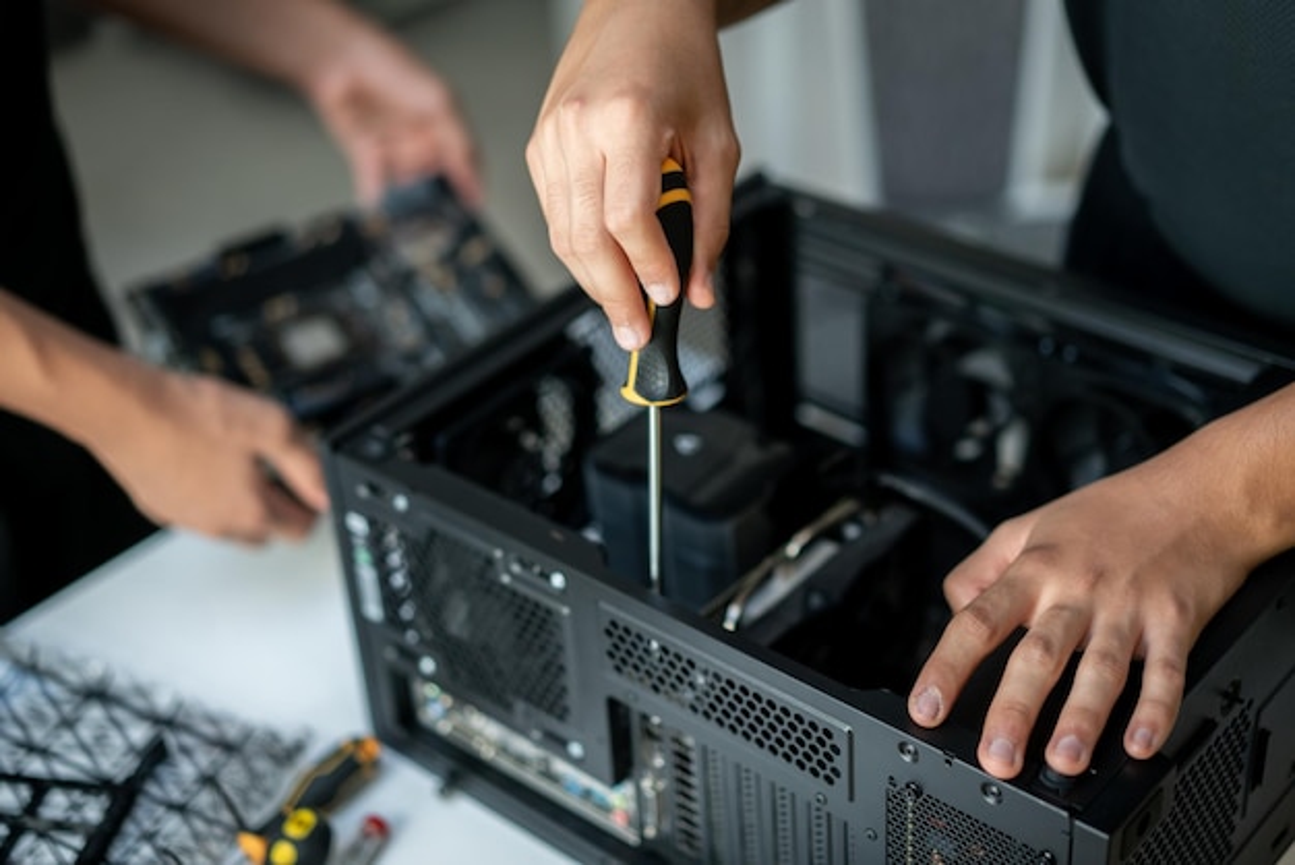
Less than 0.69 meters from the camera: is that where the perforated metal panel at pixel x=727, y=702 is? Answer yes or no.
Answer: no
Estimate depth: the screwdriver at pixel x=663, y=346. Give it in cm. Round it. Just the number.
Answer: 118
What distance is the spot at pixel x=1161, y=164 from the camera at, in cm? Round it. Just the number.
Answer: 136
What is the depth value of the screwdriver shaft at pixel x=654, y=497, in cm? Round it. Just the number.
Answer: 124
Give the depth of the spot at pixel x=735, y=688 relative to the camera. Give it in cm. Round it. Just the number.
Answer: 117
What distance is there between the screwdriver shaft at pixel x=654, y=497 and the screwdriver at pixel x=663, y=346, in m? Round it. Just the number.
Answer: 0.10
